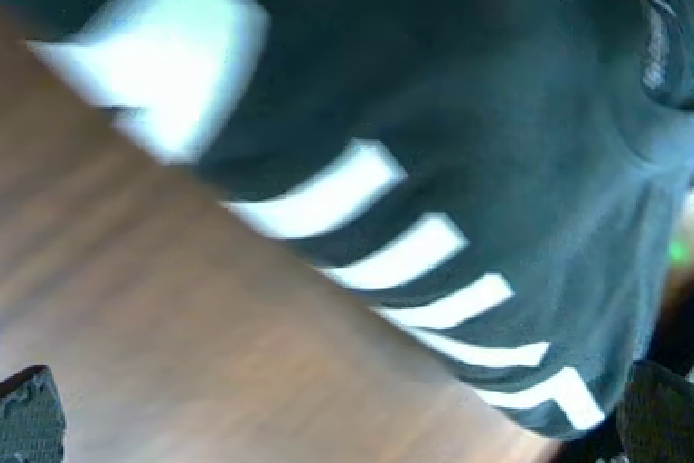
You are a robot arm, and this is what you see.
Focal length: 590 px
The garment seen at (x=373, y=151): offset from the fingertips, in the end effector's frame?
Right 6 millimeters, up 25 millimeters, forward 43 millimeters.
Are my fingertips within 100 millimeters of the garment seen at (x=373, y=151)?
Yep.
